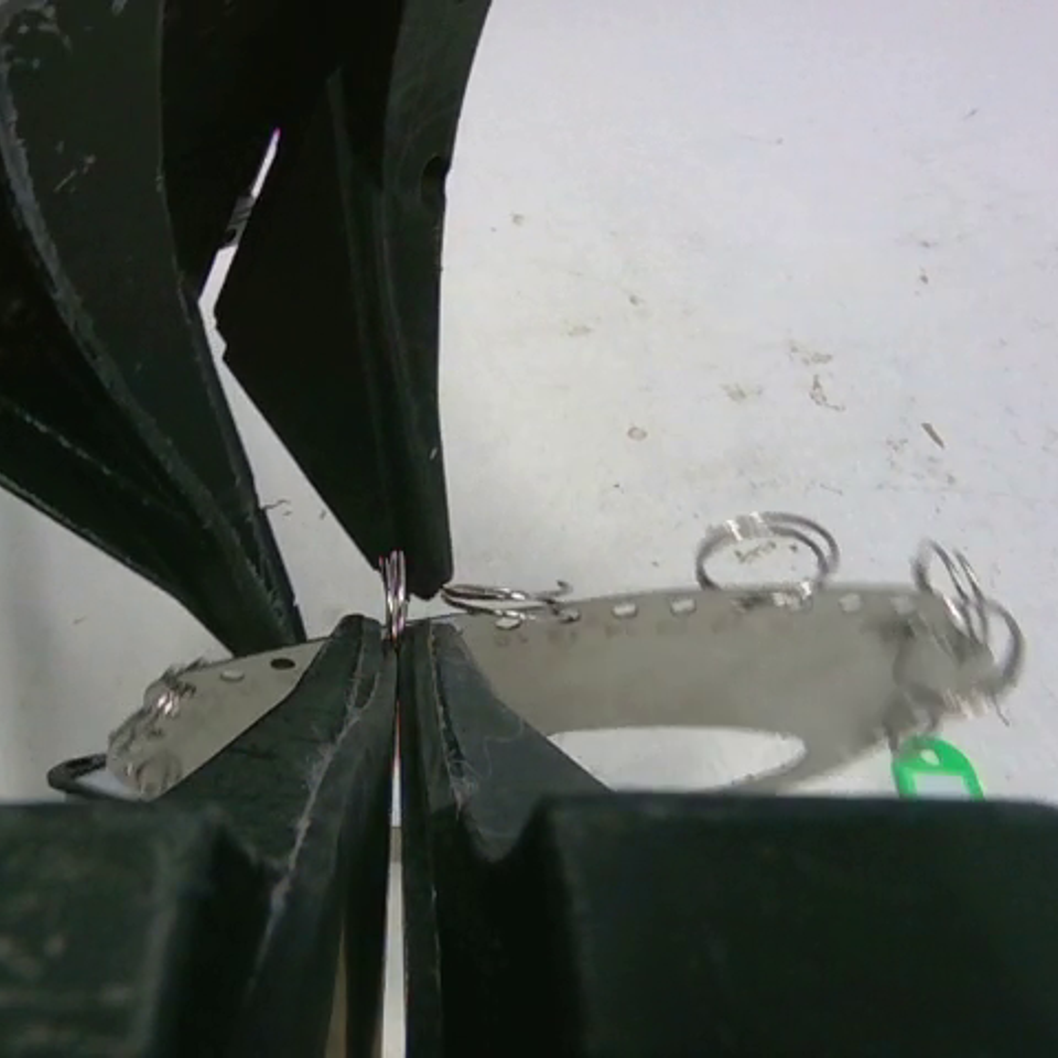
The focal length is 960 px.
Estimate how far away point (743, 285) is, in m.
0.40
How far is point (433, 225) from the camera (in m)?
0.16
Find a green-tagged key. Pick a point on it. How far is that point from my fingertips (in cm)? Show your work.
Where the fingertips would meet: pixel (397, 645), depth ≈ 14.9 cm
Green-tagged key: pixel (933, 770), depth ≈ 26.3 cm
Ahead = object depth - fingertip depth = 26.3 - 14.9 = 11.4 cm
Right of the fingertips ≈ 14.6 cm
Down from the fingertips ≈ 4.9 cm
Distance = sqrt(ahead^2 + right^2 + down^2) = sqrt(11.4^2 + 14.6^2 + 4.9^2) = 19.2 cm
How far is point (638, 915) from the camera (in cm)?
3.2
